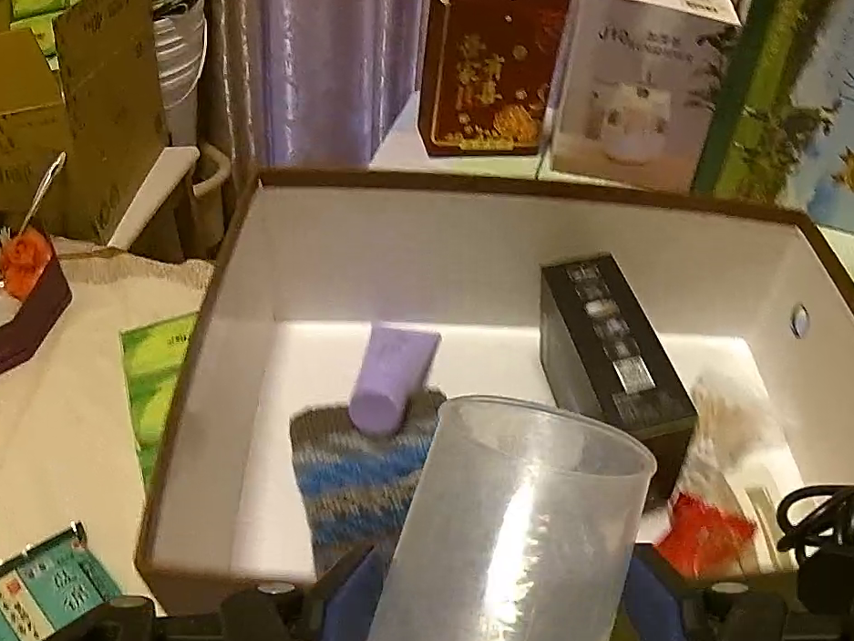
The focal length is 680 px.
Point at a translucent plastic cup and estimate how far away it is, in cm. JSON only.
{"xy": [504, 585], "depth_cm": 12.7}
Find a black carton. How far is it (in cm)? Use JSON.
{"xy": [605, 363], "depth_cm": 32.6}
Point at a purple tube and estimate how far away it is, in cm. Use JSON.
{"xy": [397, 355], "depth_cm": 37.7}
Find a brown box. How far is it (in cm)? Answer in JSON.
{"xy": [109, 124], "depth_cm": 91.3}
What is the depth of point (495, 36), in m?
0.511
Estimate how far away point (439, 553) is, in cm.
13.3
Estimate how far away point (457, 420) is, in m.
0.149
